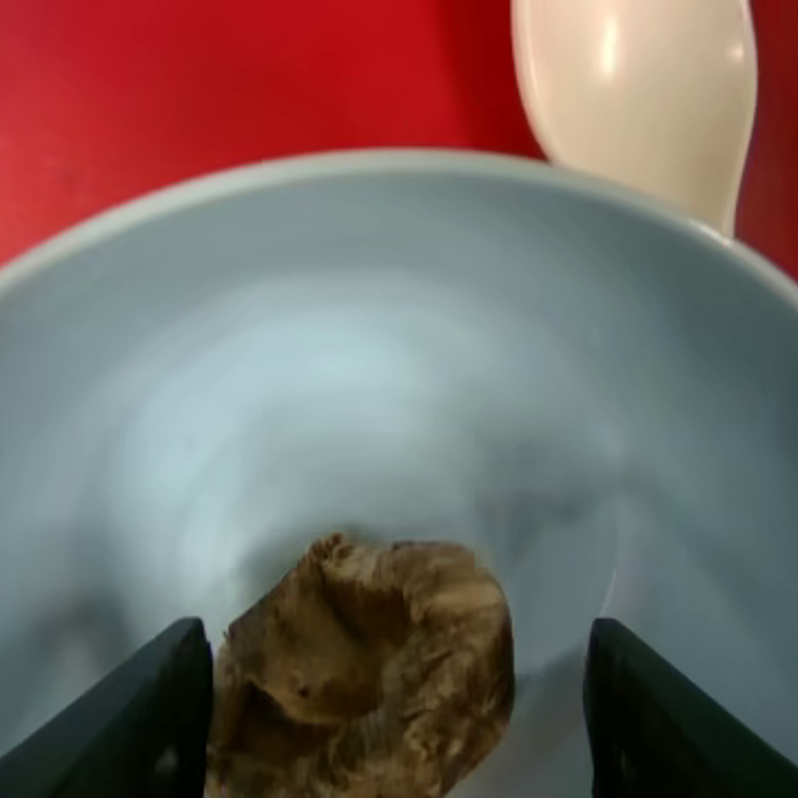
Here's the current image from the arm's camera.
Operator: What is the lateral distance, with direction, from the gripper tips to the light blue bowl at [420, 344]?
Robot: Right 0.3 cm
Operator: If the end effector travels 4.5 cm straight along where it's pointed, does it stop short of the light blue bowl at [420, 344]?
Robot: No
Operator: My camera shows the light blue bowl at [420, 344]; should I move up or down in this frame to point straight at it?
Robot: Up
